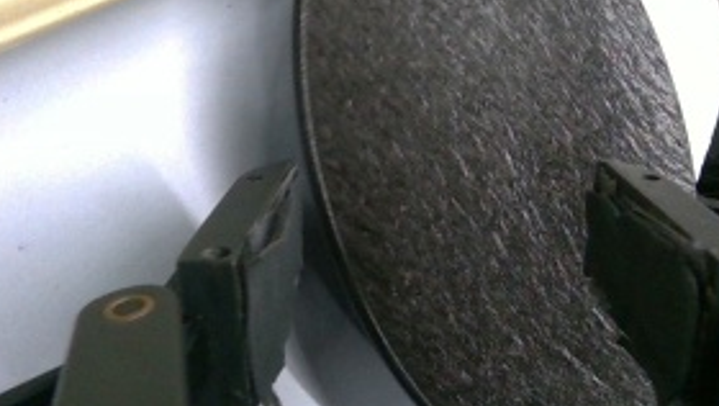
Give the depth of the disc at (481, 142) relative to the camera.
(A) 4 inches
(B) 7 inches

B

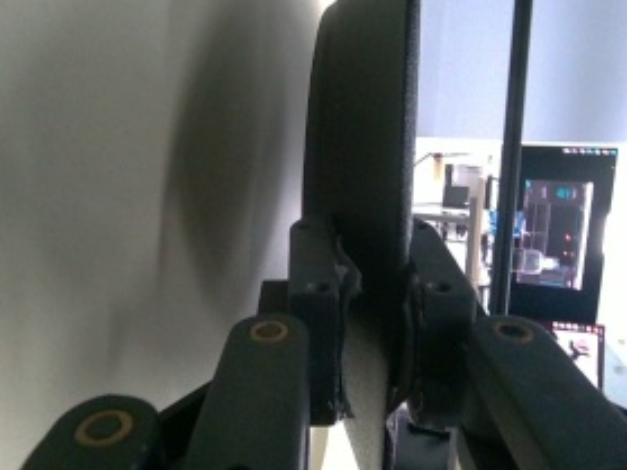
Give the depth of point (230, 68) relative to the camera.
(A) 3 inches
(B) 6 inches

B

